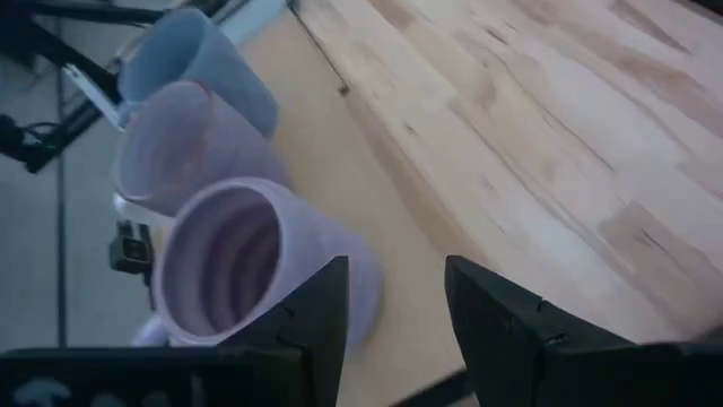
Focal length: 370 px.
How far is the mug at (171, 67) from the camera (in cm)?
28.5
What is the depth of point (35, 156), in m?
0.78
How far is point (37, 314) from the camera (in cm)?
214.6
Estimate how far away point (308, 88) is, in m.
0.34
